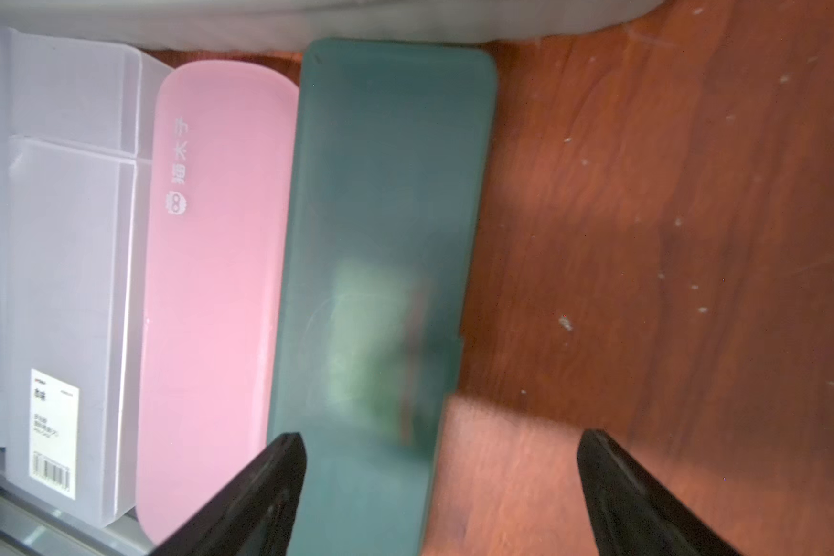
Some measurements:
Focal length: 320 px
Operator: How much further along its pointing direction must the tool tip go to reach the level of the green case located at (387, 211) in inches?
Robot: 1.8 inches.
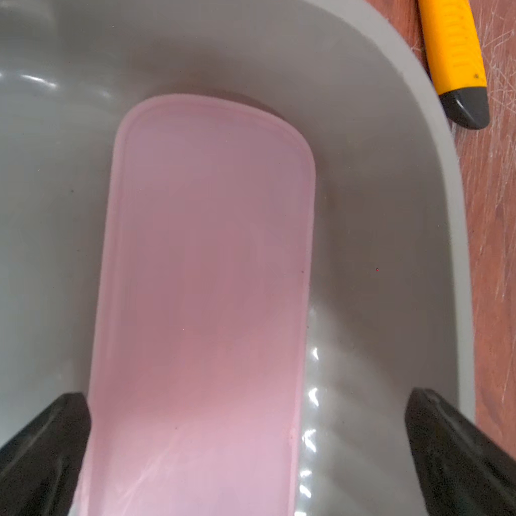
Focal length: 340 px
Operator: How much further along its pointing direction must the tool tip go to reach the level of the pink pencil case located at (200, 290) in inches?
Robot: 1.5 inches.
